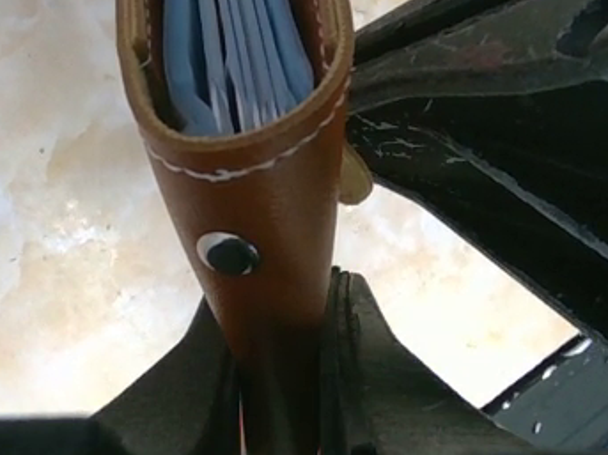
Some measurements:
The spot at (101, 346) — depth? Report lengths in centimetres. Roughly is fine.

Looks like 24 cm.

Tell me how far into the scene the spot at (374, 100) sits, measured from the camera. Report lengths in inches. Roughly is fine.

Looks like 5 in.

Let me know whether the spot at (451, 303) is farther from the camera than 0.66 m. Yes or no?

no

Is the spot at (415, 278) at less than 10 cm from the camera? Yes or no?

no

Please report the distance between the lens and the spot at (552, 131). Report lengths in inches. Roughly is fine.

I'd estimate 4 in.

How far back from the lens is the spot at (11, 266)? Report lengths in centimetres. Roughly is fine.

The camera is 22 cm from the spot at (11, 266).

